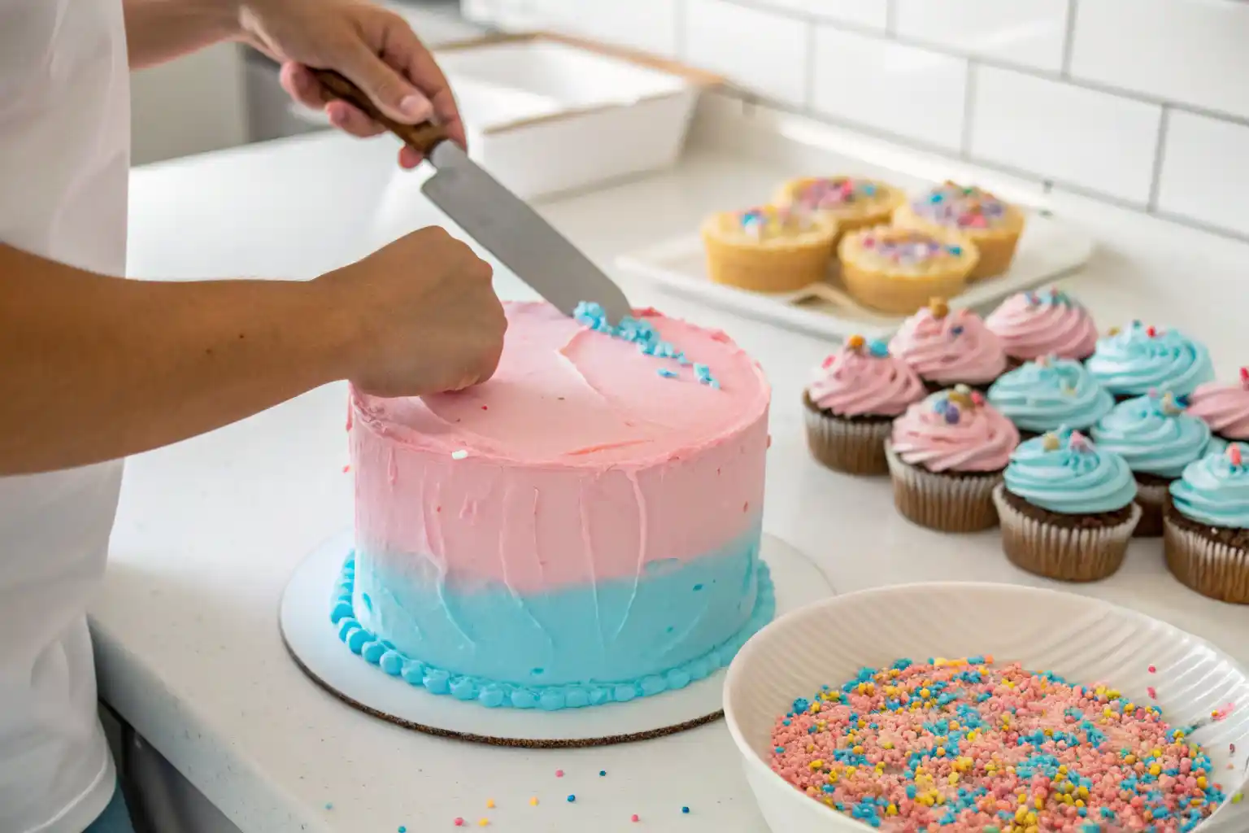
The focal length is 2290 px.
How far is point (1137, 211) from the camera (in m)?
1.412
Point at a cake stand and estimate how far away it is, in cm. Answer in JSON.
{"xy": [505, 722], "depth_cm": 99.5}
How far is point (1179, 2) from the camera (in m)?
1.332
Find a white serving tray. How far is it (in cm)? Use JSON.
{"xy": [837, 305], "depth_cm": 138.7}
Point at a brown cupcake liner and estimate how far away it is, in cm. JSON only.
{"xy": [1062, 545], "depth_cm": 108.8}
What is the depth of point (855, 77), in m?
1.574
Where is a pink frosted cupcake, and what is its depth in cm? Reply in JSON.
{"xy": [950, 460], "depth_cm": 112.8}
